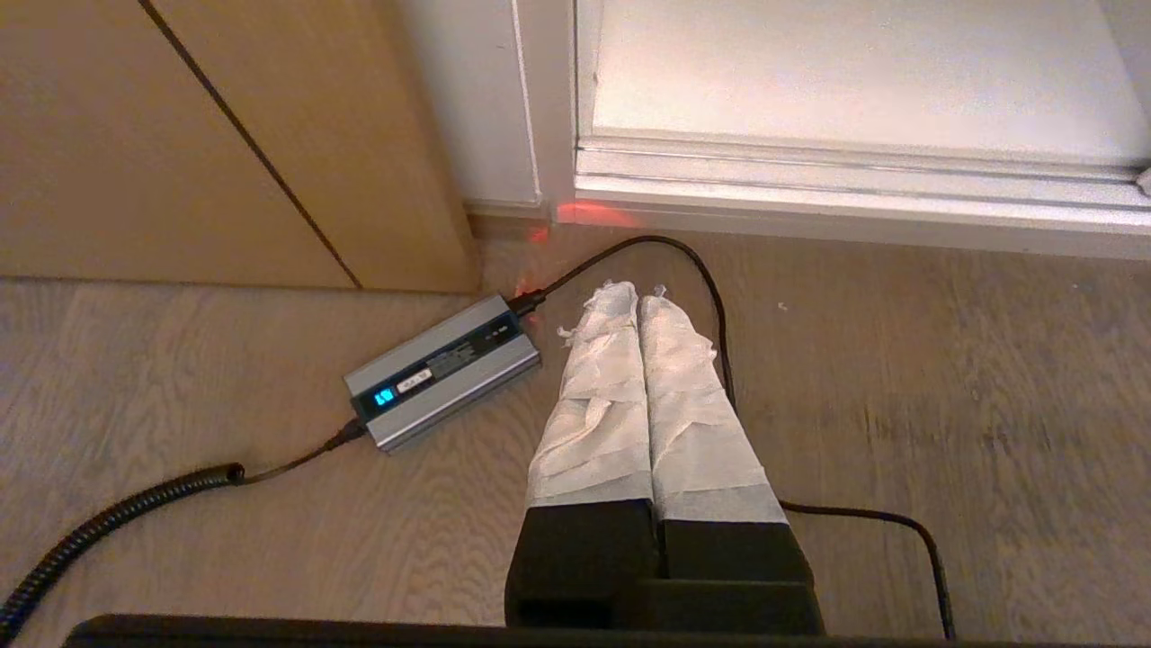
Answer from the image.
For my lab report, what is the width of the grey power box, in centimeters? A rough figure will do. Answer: 10
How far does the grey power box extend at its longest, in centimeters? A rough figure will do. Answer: 22
